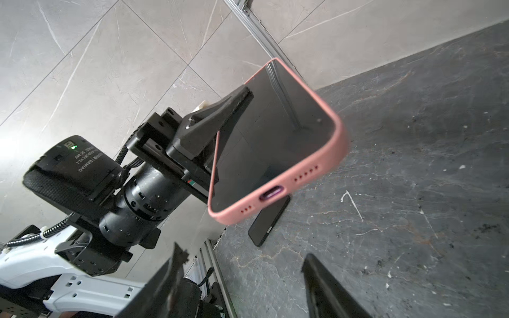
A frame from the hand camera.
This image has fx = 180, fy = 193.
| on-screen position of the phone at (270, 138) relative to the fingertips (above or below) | above |
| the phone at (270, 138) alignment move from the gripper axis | right by 1.6 cm and up by 5.4 cm |
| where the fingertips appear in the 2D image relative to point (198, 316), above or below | above |
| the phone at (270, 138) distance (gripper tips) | 6.3 cm |
